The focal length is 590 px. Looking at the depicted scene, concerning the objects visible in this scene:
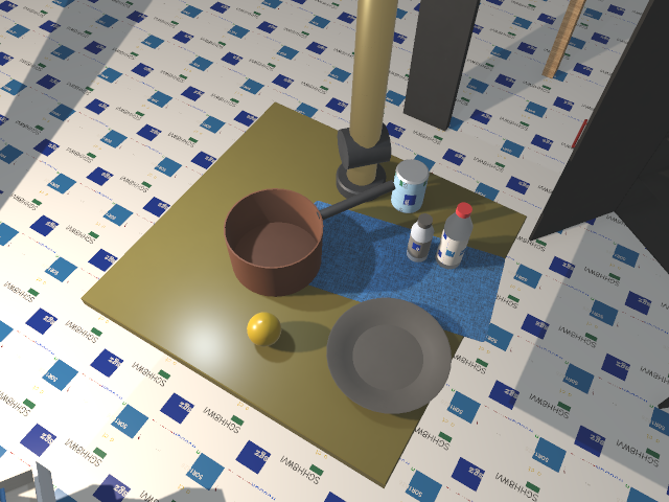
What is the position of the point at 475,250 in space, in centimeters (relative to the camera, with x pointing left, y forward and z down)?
(-31.4, 132.0, -0.1)

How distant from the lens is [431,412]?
207.5cm

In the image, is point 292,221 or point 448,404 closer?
point 292,221

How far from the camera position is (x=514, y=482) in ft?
6.390

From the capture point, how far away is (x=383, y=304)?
3.990 ft

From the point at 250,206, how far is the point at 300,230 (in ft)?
0.426

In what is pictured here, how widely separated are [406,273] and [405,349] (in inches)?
7.14

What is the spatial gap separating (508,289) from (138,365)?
1.439 m

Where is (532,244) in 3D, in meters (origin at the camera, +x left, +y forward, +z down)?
(-0.838, 2.492, -0.029)

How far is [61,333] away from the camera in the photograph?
2.217 metres

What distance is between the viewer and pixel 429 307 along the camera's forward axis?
4.054 feet

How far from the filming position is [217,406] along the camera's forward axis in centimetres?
207.3

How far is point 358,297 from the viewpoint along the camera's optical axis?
1246mm

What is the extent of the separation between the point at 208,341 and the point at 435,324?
453mm

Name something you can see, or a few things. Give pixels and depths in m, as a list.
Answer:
- plate [389,356]: 1.169 m
- can [410,185]: 1.290 m
- bottle [420,238]: 1.228 m

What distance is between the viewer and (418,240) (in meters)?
1.233

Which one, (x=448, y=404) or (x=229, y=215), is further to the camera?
(x=448, y=404)

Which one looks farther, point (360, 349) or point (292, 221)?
point (292, 221)
